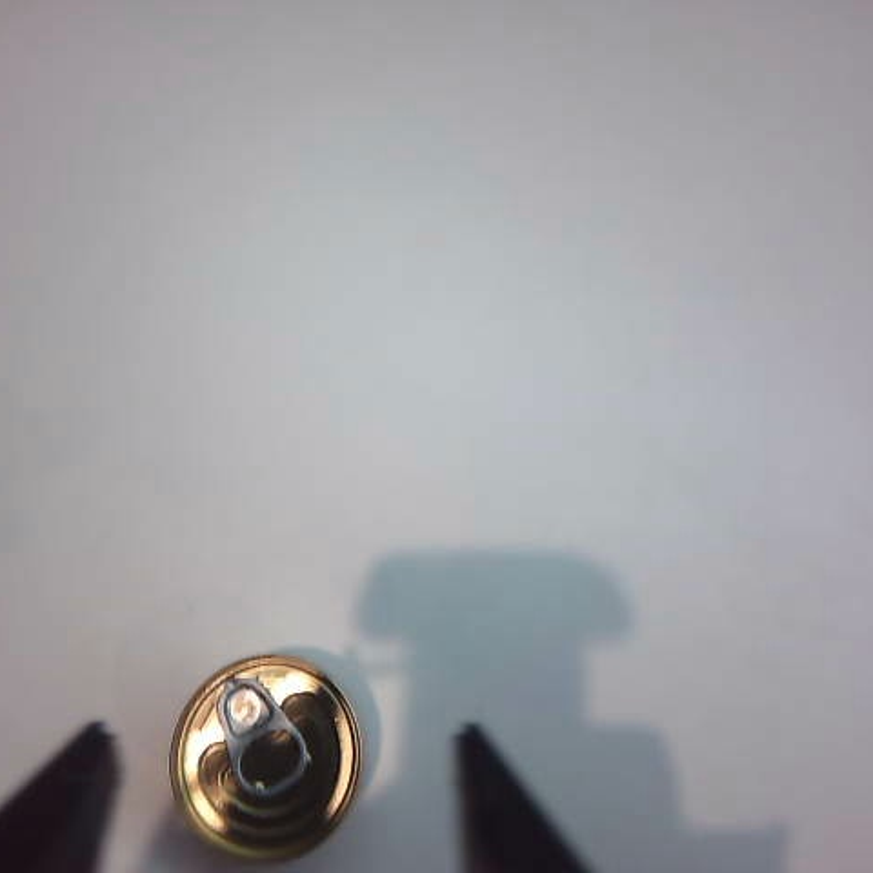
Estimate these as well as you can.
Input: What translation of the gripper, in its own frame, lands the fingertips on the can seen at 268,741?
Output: Left by 2.1 centimeters; down by 11.4 centimeters; forward by 9.1 centimeters
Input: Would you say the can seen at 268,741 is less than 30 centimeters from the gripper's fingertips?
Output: Yes
